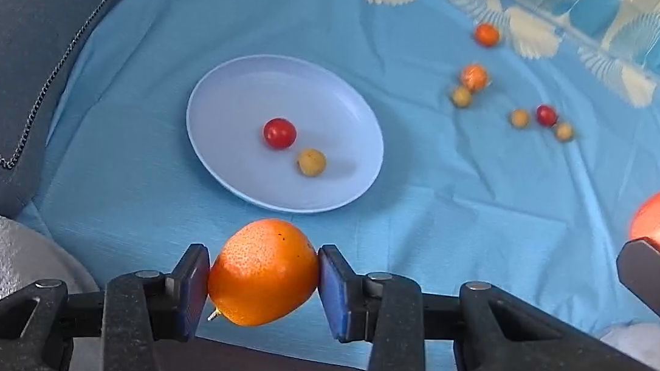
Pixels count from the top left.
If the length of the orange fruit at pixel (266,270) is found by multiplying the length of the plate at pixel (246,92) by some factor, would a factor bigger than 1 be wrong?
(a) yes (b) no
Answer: a
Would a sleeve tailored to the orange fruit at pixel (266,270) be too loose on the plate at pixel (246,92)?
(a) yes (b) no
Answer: b
